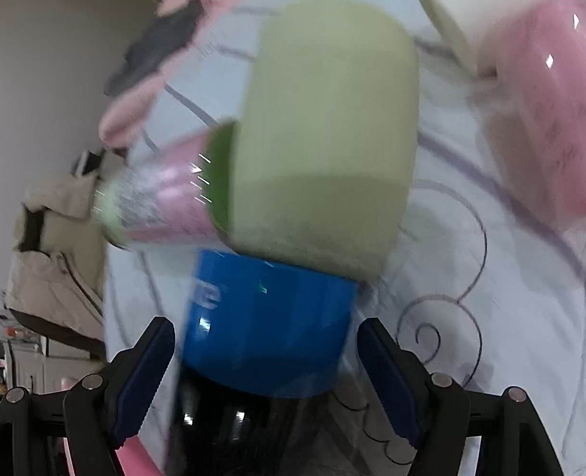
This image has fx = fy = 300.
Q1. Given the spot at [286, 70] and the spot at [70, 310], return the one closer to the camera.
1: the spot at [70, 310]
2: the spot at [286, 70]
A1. 2

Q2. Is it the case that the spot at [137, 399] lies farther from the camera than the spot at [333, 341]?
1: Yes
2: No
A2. 2

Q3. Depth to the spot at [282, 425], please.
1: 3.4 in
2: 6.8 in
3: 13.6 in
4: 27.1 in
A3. 1

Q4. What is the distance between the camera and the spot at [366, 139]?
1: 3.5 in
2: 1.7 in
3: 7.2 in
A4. 1

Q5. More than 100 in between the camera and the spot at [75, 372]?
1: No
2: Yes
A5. 1

